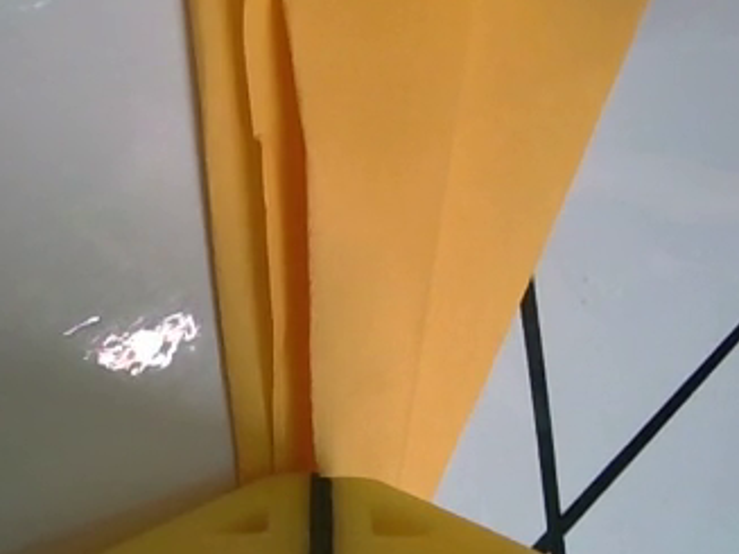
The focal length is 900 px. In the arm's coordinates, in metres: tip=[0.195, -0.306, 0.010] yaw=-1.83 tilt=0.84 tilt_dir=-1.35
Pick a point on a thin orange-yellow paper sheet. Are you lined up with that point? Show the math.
Thin orange-yellow paper sheet: at (410, 46)
Where the gripper would land if lowered straight down: (292, 509)
Error right in the picture ≈ 0.015 m
Error up in the picture ≈ 0.050 m
Picture right, in the arm's axes = (cos(yaw), sin(yaw)) = (cos(-1.83), sin(-1.83)) = (-0.256, -0.967)
Picture up, in the arm's axes = (-sin(yaw), cos(yaw)) = (0.967, -0.256)
Move = error right · picture right + error up · picture up = 0.015 · (-0.256, -0.967) + 0.050 · (0.967, -0.256) = (0.045, -0.027) m
Goal = tip + move = (0.195, -0.306) + (0.045, -0.027) = (0.240, -0.333) m
Distance to move = √(0.045² + (-0.027)²) = 0.052 m
Lined up (within 0.02 m)? 0.052 ≥ 0.02, so no
